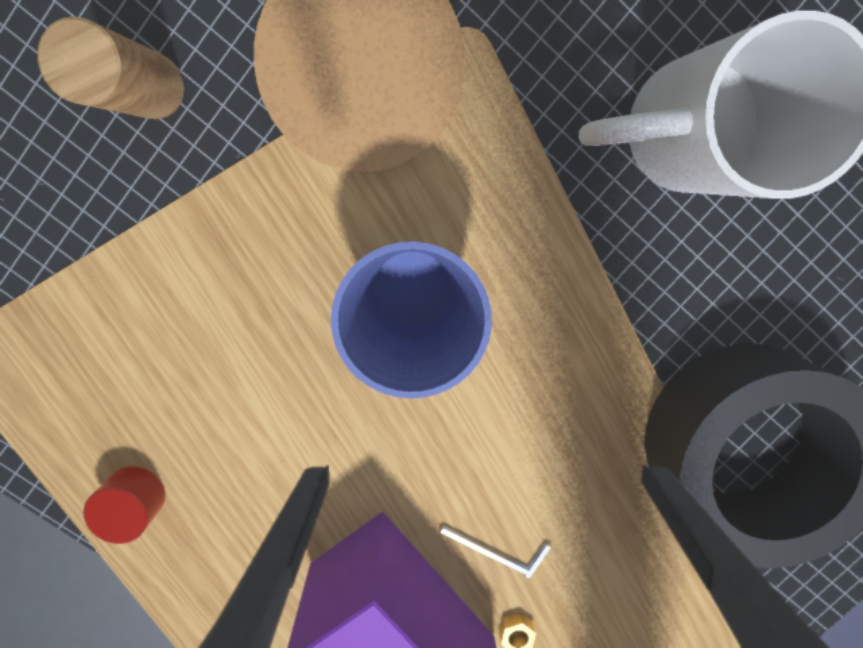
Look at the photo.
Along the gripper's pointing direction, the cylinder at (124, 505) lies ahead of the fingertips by 14.1 cm.
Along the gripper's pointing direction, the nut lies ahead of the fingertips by 16.5 cm.
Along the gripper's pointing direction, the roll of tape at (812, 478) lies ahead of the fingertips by 16.4 cm.
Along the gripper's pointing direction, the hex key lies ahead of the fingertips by 17.1 cm.
